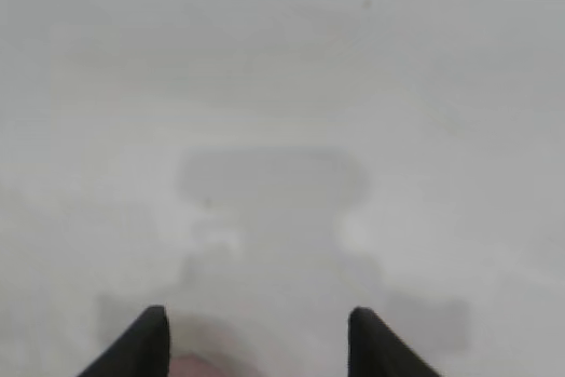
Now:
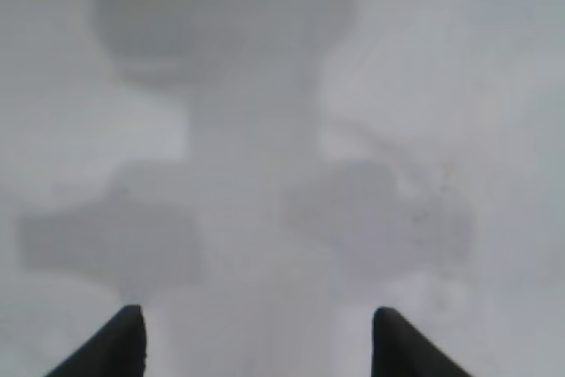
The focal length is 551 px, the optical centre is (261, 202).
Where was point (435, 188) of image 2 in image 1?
out of view
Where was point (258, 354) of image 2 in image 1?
out of view
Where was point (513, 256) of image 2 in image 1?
out of view
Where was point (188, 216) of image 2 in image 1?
out of view
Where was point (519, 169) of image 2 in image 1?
out of view
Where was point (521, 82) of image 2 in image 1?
out of view
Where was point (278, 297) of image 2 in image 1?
out of view
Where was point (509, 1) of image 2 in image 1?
out of view
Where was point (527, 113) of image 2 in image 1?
out of view
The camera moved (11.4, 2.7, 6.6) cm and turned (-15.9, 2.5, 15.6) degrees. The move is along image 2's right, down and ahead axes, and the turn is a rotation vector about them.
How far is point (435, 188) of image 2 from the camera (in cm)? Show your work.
Same point in image 1: out of view, so can't triangulate
Estimated depth ≈ 20.6 cm
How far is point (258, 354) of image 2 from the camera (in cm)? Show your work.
Same point in image 1: out of view, so can't triangulate
Estimated depth ≈ 22.2 cm
